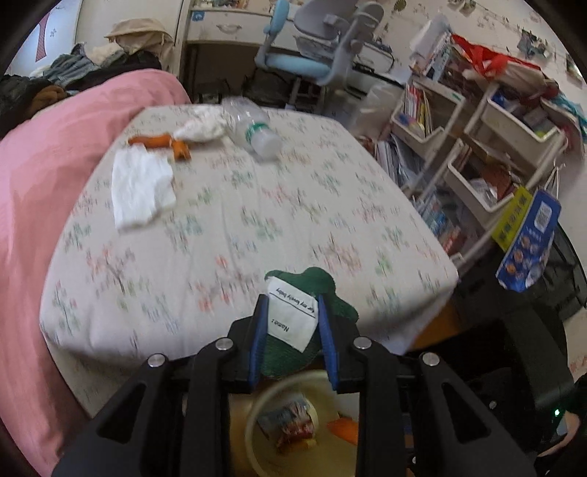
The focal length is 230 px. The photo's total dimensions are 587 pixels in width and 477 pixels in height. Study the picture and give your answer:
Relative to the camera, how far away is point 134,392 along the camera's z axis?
0.145 ft

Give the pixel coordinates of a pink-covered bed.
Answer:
(47, 176)

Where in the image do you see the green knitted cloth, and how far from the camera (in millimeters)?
[323, 286], 126 millimeters

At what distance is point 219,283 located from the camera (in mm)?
179

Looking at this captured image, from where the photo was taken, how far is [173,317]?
0.15 m

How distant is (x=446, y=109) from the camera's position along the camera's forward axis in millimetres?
699

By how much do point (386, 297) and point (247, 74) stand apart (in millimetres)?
1774

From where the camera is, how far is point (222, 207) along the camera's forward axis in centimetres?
23.8

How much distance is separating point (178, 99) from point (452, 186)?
1.02 metres

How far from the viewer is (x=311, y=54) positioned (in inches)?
26.91

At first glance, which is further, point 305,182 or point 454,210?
point 454,210

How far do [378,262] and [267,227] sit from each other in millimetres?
128

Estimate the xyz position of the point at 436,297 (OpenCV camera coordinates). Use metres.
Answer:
(0.186, 0.066, 0.246)

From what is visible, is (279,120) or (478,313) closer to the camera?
(279,120)

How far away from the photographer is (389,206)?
1.062 feet

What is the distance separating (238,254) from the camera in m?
0.20

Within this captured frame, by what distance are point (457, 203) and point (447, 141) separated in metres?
0.27

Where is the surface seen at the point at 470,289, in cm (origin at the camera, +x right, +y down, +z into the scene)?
(77.5, 18.8, 75.0)

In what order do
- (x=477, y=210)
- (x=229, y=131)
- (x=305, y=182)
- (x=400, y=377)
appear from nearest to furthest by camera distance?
(x=400, y=377)
(x=305, y=182)
(x=229, y=131)
(x=477, y=210)

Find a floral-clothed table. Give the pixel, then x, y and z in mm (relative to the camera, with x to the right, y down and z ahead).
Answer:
[257, 206], at (-41, -46, 253)
